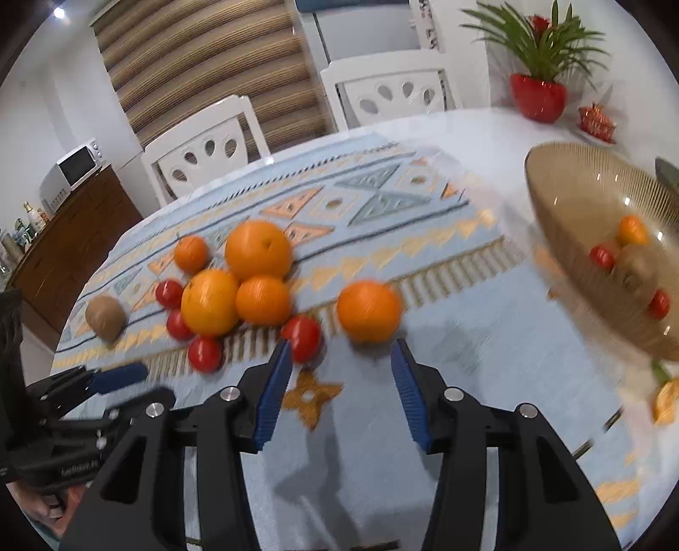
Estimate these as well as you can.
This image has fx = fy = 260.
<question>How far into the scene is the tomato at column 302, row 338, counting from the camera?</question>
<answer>around 6.2 in</answer>
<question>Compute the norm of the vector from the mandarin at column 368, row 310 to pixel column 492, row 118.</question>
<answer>around 23.4 in</answer>
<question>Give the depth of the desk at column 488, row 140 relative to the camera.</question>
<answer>around 14.0 in</answer>
